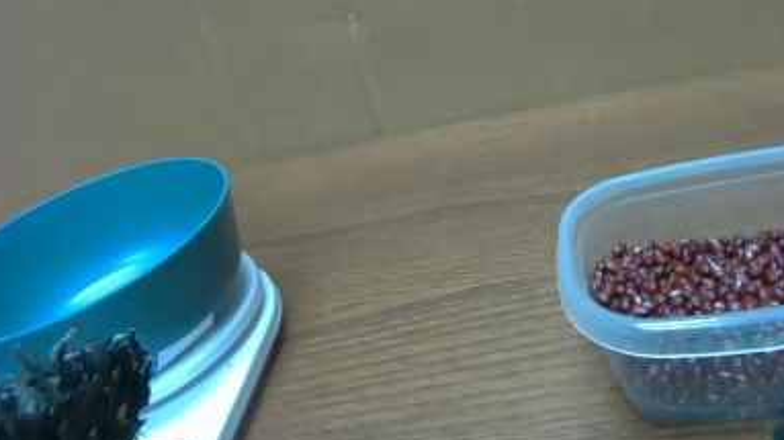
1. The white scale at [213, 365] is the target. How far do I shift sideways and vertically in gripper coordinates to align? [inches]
left by 5.6 in and down by 7.6 in
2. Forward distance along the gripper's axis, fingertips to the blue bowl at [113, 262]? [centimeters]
28.6 cm
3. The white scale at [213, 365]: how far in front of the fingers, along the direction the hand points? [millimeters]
200 mm
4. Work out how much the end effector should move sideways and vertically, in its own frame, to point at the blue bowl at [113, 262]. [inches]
left by 9.4 in and down by 7.4 in
